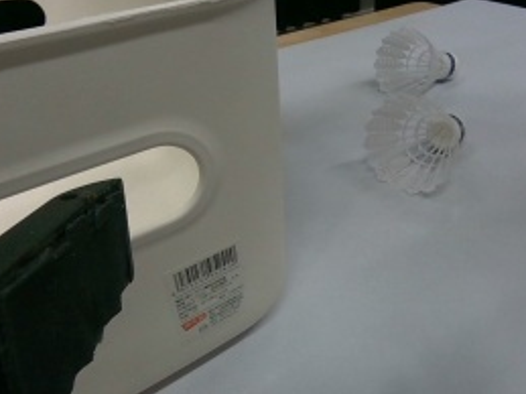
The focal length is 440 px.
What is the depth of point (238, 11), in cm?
12.4
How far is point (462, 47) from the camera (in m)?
0.507
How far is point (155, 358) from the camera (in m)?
0.165
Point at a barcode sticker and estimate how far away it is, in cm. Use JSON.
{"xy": [206, 283], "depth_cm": 16.1}
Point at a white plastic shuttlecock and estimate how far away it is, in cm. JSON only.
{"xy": [413, 66], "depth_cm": 40.5}
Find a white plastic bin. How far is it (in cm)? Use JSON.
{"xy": [124, 92], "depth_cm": 11.1}
